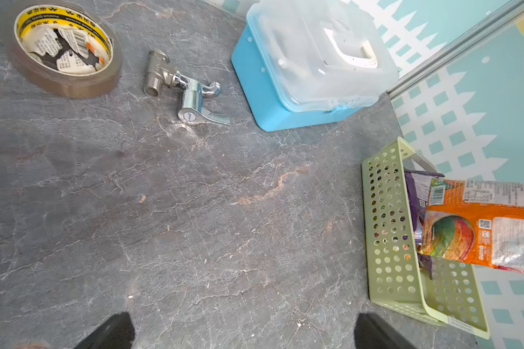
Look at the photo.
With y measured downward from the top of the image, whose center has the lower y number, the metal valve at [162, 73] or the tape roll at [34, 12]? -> the tape roll
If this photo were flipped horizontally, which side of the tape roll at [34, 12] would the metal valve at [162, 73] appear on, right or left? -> left
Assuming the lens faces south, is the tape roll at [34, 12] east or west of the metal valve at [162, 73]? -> east
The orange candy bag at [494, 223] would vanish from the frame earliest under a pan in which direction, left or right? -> left
